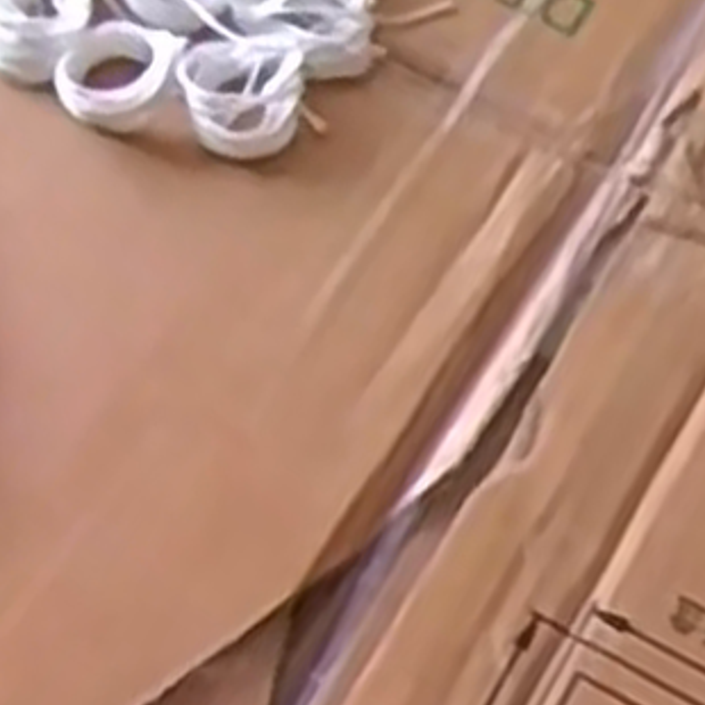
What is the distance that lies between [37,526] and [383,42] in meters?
0.138

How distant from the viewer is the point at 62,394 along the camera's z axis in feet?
1.143

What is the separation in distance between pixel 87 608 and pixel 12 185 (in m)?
0.101

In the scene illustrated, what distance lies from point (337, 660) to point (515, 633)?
1.34 inches

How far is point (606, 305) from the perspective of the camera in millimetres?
361

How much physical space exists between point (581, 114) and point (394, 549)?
11.2 centimetres

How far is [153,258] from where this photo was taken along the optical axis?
14.39 inches

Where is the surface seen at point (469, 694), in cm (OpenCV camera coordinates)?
(2.2, 6.4, 32.4)

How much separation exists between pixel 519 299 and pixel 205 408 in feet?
0.231

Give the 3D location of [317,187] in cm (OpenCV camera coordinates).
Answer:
(-0.8, -3.6, 37.7)

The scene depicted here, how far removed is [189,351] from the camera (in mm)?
353

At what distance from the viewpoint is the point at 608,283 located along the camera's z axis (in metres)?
0.363

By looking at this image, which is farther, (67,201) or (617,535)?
(67,201)

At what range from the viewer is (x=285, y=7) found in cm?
38.2

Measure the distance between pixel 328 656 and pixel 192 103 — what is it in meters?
0.125

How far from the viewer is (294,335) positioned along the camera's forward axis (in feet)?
1.170

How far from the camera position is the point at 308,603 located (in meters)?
0.333

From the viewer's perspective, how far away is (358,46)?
387 mm

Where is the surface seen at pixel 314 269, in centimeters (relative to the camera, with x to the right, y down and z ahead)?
(-0.8, -1.8, 36.5)
